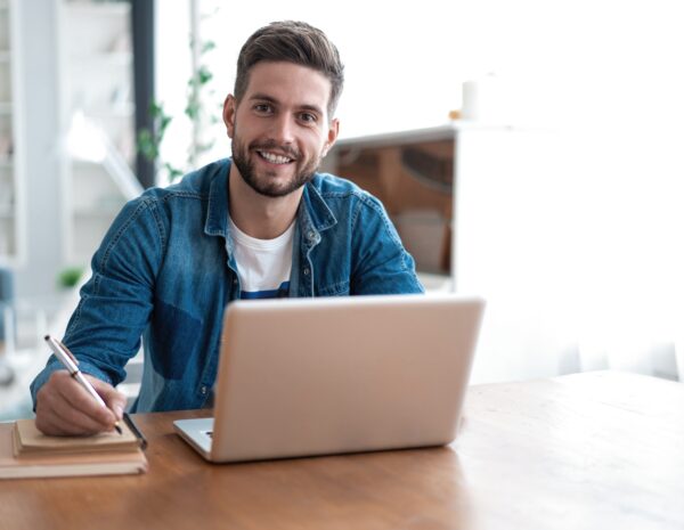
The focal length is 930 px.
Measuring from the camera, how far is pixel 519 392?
1.52 m

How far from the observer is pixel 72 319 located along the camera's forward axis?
1.49m

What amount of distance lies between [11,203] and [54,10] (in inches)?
57.5

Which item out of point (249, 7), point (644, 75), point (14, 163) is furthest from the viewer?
point (14, 163)

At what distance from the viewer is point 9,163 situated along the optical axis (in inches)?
273

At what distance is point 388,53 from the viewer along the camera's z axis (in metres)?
3.60

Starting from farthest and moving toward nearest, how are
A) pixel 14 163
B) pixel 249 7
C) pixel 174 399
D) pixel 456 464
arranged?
pixel 14 163
pixel 249 7
pixel 174 399
pixel 456 464

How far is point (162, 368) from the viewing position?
1.67 metres

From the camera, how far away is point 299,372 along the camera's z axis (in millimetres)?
1047

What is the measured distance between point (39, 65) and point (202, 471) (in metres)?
6.40

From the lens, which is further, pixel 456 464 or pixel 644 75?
pixel 644 75

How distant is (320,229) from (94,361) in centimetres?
51

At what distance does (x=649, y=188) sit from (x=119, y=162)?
275 centimetres

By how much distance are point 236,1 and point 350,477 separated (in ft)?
12.3

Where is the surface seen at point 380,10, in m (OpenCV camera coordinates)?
(0.15, -0.98, 3.61)

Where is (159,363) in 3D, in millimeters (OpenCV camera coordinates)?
(-328, 176, 1668)

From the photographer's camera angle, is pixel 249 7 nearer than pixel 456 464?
No

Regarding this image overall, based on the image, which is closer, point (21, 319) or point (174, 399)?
point (174, 399)

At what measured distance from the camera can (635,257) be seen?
7.97 feet

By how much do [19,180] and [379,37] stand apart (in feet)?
13.6

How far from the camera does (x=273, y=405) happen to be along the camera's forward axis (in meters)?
1.06

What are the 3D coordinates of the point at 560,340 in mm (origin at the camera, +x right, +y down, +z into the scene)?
(648, 223, 2762)

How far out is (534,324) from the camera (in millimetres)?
2893
